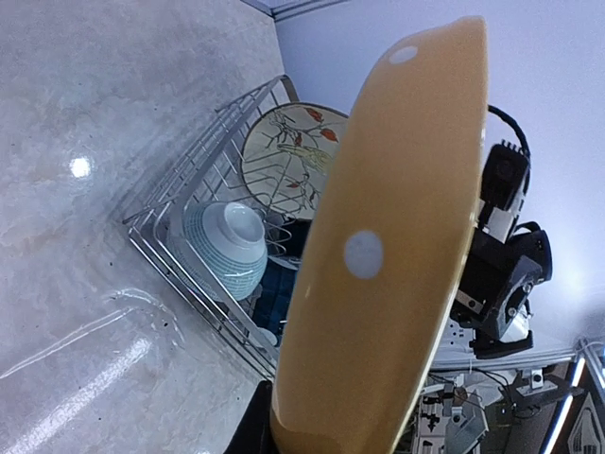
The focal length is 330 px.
How much farther off is the spot at (x=108, y=285) than the spot at (x=78, y=394)?
[1] 5.4 centimetres [2] 1.8 centimetres [3] 9.4 centimetres [4] 3.1 centimetres
[1] 5.4 centimetres
How much farther off is the spot at (x=255, y=76) than the spot at (x=334, y=426)?
[1] 52.3 centimetres [2] 25.6 centimetres [3] 106.9 centimetres [4] 12.5 centimetres
[1] 52.3 centimetres
How much farther off is the spot at (x=541, y=91) than the spot at (x=100, y=405)?
[1] 18.9 centimetres [2] 10.3 centimetres [3] 34.7 centimetres [4] 63.6 centimetres
[3] 34.7 centimetres
Please estimate how far the spot at (x=255, y=76) lies from the spot at (x=108, y=285).
[1] 46.1 centimetres [2] 12.4 centimetres [3] 24.0 centimetres
[1] 46.1 centimetres
Give the depth of the spot at (x=80, y=340) relative to the camera.
[1] 72.1 centimetres [2] 23.7 centimetres [3] 41.3 centimetres [4] 125.8 centimetres
[2] 23.7 centimetres
How far is the spot at (x=80, y=340) to the spot at (x=78, y=394)?
[1] 7.3 centimetres [2] 10.7 centimetres [3] 15.7 centimetres [4] 5.0 centimetres
[4] 5.0 centimetres
